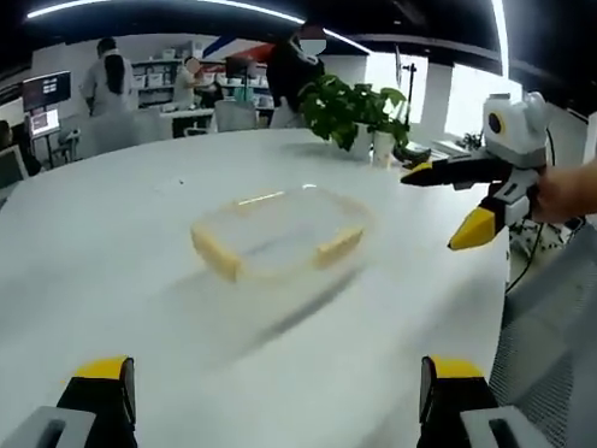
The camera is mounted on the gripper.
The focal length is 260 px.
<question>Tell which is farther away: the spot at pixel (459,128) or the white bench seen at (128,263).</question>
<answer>the spot at pixel (459,128)</answer>
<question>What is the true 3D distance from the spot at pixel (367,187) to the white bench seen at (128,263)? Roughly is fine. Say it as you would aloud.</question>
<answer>fifty-one centimetres</answer>
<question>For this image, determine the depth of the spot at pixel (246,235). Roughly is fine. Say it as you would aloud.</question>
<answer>thirty-four centimetres</answer>
